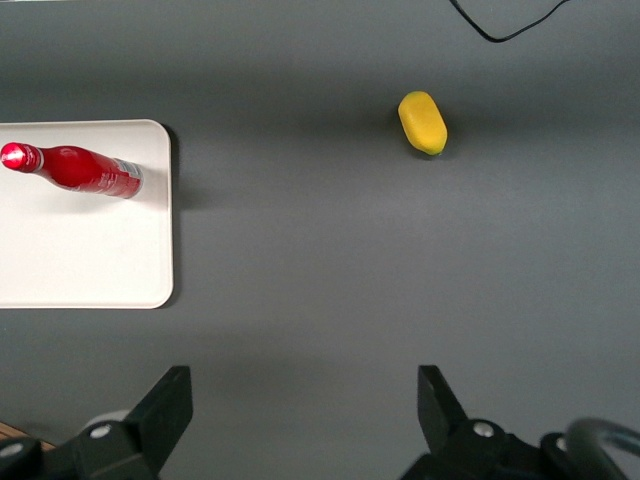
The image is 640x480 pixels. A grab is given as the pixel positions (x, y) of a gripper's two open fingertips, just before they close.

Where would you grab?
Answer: [[390, 138], [449, 117]]

